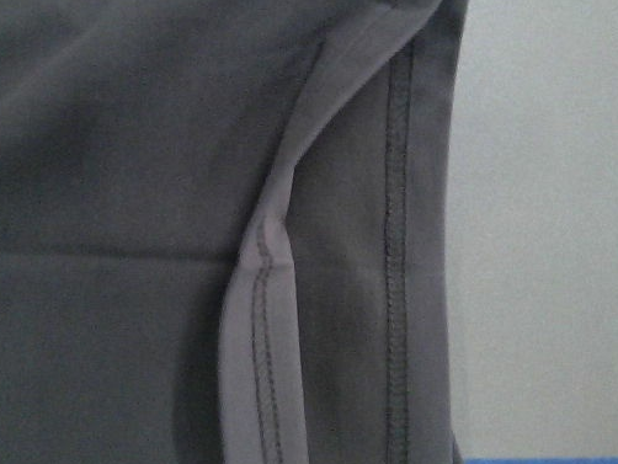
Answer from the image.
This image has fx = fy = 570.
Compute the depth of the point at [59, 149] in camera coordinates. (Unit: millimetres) I'd estimate 168 millimetres.
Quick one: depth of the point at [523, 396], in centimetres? It's about 19.3 centimetres away.
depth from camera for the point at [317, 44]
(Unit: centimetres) 19.3 centimetres, roughly.
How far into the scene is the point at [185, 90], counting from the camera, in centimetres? 18.1 centimetres, roughly.
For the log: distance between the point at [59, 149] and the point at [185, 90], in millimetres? About 43 millimetres, straight-line.
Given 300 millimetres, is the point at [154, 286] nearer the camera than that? yes
